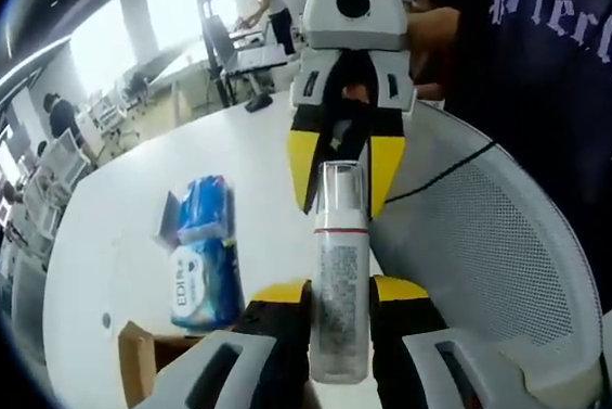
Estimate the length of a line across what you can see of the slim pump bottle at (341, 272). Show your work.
True size ≈ 2.6 cm
Edges: (313, 271), (369, 273)
Apparent size = sqrt((369 - 313)^2 + (273 - 271)^2) = 56 px
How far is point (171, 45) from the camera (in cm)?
320.1
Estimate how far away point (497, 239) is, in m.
0.20
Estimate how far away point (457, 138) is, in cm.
24.2
